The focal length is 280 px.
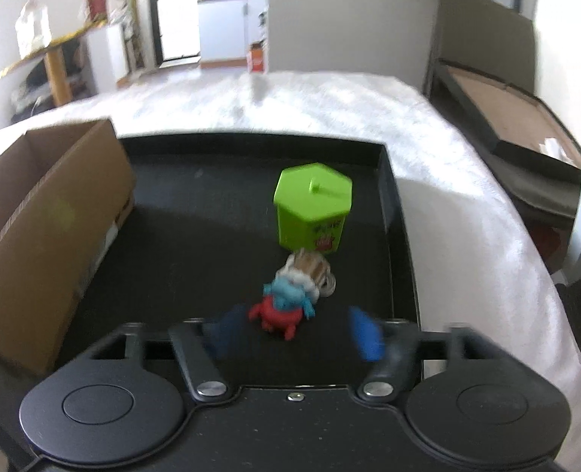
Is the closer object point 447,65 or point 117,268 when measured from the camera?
point 117,268

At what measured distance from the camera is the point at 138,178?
0.262m

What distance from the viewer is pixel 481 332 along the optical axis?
14.9 cm

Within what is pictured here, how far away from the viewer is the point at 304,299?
0.514 feet

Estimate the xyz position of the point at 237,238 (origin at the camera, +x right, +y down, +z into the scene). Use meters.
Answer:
(-0.039, 0.002, 0.208)

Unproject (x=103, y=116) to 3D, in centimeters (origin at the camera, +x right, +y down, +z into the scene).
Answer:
(-38.7, -24.7, 44.9)

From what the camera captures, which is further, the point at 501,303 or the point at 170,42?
the point at 170,42

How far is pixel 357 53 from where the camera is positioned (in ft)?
3.860

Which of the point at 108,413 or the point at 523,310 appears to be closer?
the point at 108,413

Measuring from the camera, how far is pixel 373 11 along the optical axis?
39.17 inches

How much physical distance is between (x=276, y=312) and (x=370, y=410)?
0.107m

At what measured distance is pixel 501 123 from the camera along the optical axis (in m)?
0.393

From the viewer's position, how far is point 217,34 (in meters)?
1.949

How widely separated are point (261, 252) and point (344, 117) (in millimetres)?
265

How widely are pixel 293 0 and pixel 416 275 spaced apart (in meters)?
1.393

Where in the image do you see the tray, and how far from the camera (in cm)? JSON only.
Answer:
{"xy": [212, 202], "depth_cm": 23.5}

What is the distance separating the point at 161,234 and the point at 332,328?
14.9 centimetres

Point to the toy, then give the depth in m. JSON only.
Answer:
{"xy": [288, 302], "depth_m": 0.154}

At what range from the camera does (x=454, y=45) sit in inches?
18.82
